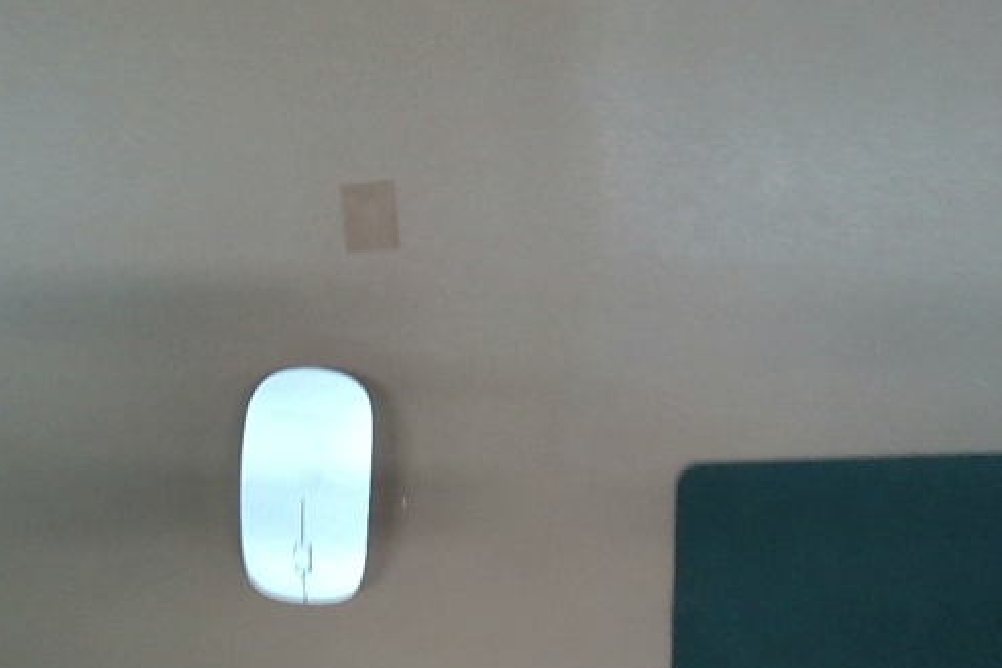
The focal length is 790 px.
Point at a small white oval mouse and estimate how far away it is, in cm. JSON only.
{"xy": [306, 459], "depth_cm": 37.0}
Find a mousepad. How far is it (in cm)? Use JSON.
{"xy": [870, 603], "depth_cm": 40.1}
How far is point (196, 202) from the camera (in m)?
0.352
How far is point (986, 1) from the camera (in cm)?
33.9
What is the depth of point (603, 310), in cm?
36.6
